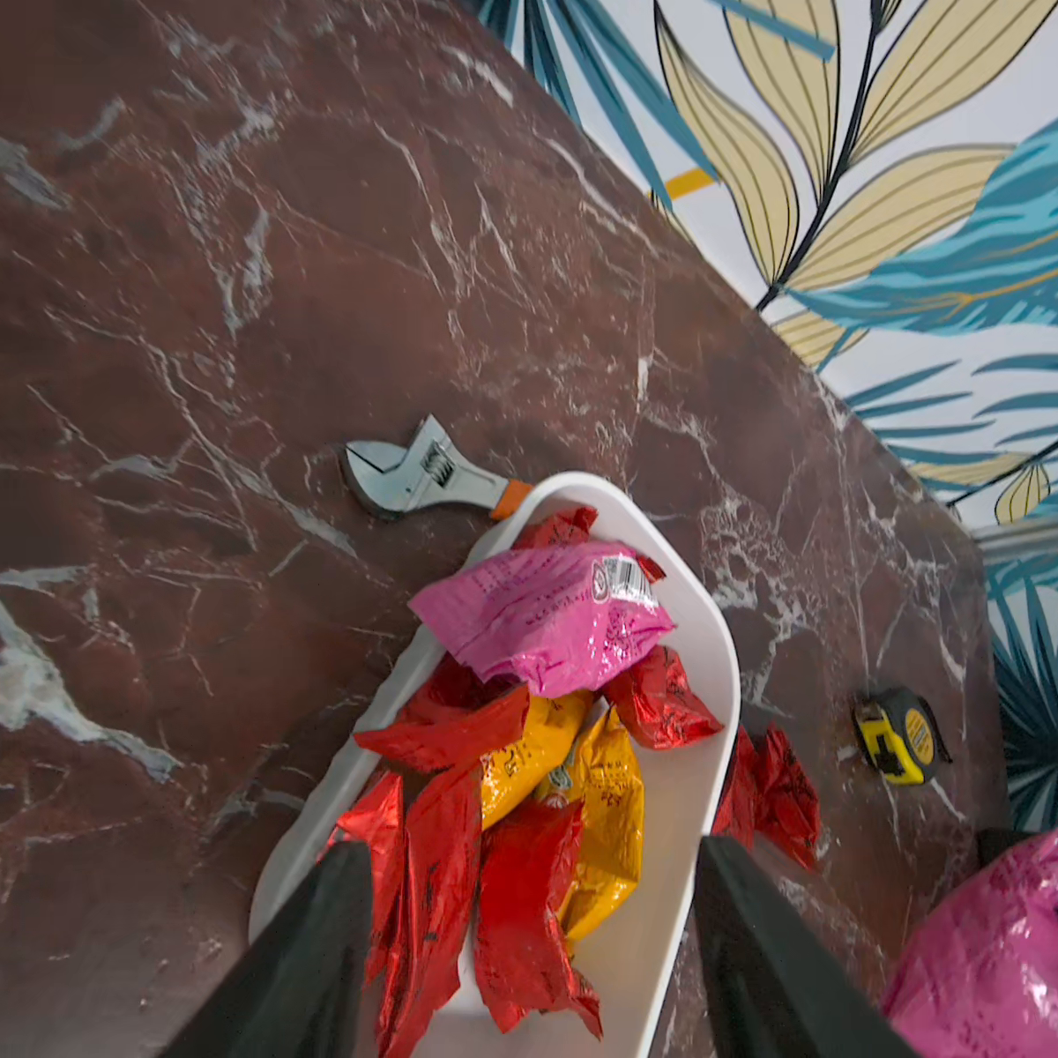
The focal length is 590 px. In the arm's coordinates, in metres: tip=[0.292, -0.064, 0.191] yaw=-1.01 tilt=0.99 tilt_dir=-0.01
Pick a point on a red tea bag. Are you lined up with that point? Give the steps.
Red tea bag: at (525, 972)
Going straight down, the gripper lands at: (237, 789)
Offset right in the image: about 0.101 m
Offset up in the image: about -0.065 m
Image right, in the arm's axes = (cos(yaw), sin(yaw)) = (cos(-1.01), sin(-1.01)) = (0.532, -0.847)
Image up, in the arm's axes = (-sin(yaw), cos(yaw)) = (0.847, 0.532)
Move = offset right * image right + offset up * image up = 0.101 * (0.532, -0.847) + (-0.065) * (0.847, 0.532) = (-0.001, -0.120) m
Target = tip + move = (0.292, -0.064) + (-0.001, -0.120) = (0.291, -0.184) m
Distance to move = sqrt((-0.001)^2 + (-0.120)^2) = 0.120 m
Lined up (within 0.02 m)? 0.120 >= 0.02, so no
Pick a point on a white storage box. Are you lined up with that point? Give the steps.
White storage box: at (624, 957)
Going straight down, the gripper lands at: (237, 789)
Offset right in the image: about 0.154 m
Offset up in the image: about -0.069 m
Image right, in the arm's axes = (cos(yaw), sin(yaw)) = (cos(-1.01), sin(-1.01)) = (0.532, -0.847)
Image up, in the arm's axes = (-sin(yaw), cos(yaw)) = (0.847, 0.532)
Move = offset right * image right + offset up * image up = 0.154 * (0.532, -0.847) + (-0.069) * (0.847, 0.532) = (0.023, -0.167) m
Target = tip + move = (0.292, -0.064) + (0.023, -0.167) = (0.315, -0.231) m
Distance to move = sqrt(0.023^2 + (-0.167)^2) = 0.169 m
Lined up (within 0.02 m)? 0.169 >= 0.02, so no
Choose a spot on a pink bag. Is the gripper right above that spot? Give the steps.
Pink bag: at (547, 614)
Going straight down, the gripper lands at: (237, 789)
Offset right in the image: about 0.062 m
Offset up in the image: about 0.053 m
Image right, in the arm's axes = (cos(yaw), sin(yaw)) = (cos(-1.01), sin(-1.01)) = (0.532, -0.847)
Image up, in the arm's axes = (-sin(yaw), cos(yaw)) = (0.847, 0.532)
Move = offset right * image right + offset up * image up = 0.062 * (0.532, -0.847) + 0.053 * (0.847, 0.532) = (0.078, -0.024) m
Target = tip + move = (0.292, -0.064) + (0.078, -0.024) = (0.370, -0.088) m
Distance to move = sqrt(0.078^2 + (-0.024)^2) = 0.082 m
Lined up (within 0.02 m)? 0.082 >= 0.02, so no
